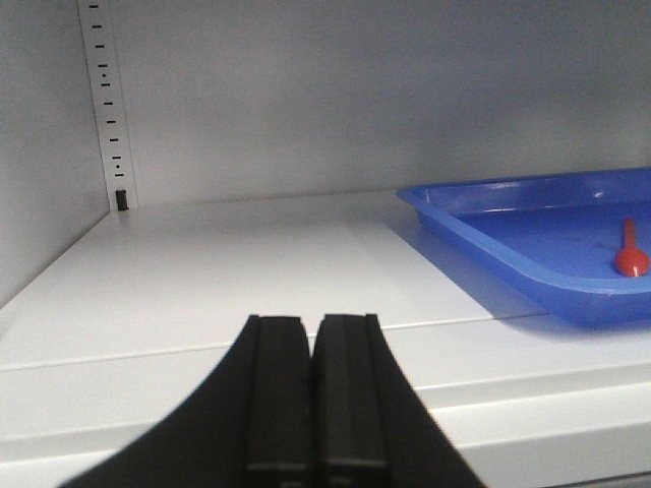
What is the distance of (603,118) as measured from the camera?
0.643 meters

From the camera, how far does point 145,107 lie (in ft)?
1.850

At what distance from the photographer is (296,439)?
0.254ft

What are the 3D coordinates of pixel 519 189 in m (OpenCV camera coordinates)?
(0.196, -0.030, 0.479)

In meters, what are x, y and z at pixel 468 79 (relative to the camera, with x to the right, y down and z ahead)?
(0.187, -0.171, 0.606)

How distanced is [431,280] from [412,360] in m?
0.103

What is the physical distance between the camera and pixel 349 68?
58.3 cm

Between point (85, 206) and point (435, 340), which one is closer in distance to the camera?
point (435, 340)

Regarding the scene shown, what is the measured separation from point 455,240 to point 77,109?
0.387 meters

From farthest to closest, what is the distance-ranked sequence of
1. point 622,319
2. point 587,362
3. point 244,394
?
point 622,319 → point 587,362 → point 244,394

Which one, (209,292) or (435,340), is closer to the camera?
(435,340)

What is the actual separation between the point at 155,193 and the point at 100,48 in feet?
0.545

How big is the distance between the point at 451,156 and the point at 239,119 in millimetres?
265

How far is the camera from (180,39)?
1.806 ft

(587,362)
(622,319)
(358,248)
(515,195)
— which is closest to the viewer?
(587,362)

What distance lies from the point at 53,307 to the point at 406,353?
221mm

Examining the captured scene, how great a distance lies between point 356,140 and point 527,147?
0.222m

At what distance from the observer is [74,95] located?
0.502 meters

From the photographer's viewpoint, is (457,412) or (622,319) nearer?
(457,412)

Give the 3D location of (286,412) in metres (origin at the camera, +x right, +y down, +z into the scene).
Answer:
(-0.004, 0.032, 0.084)

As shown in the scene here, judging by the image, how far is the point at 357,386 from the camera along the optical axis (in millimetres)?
89

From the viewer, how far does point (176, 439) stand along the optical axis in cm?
7.2

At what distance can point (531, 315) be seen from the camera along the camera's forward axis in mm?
276
